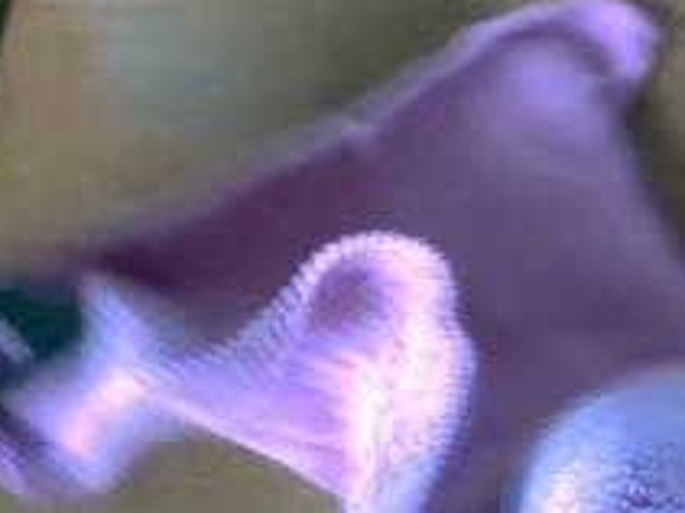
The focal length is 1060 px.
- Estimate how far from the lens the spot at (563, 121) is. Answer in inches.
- Roughly 14.4 in from the viewpoint.
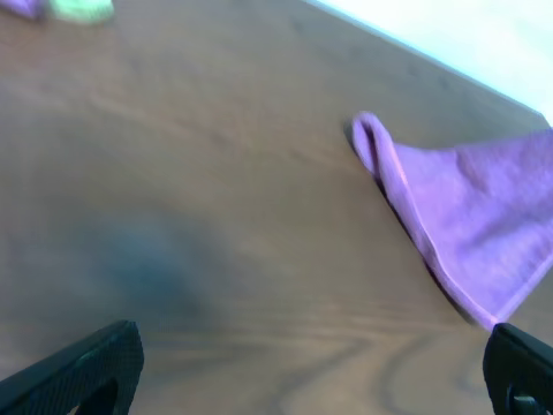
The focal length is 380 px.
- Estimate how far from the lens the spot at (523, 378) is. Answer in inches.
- Roughly 2.9 in from the viewpoint.
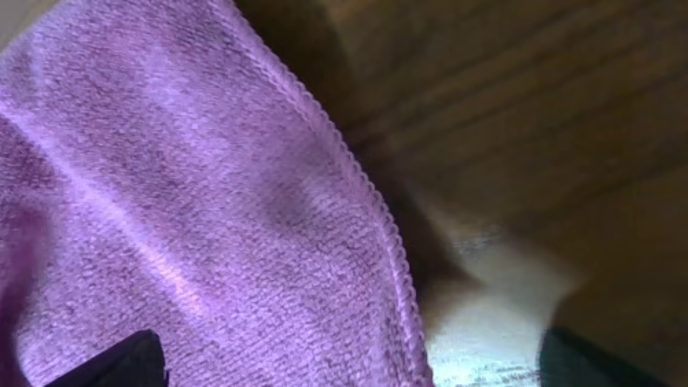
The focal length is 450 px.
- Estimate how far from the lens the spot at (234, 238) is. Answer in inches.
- Roughly 4.8 in from the viewpoint.
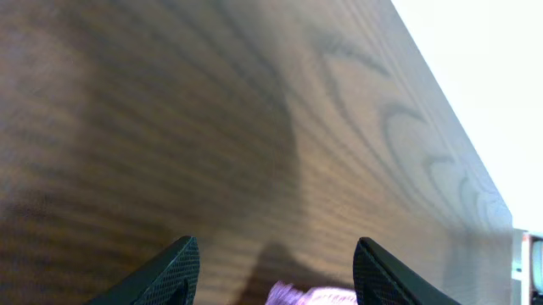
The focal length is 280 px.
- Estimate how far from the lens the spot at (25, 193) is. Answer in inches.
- Roughly 2.9 in from the viewpoint.
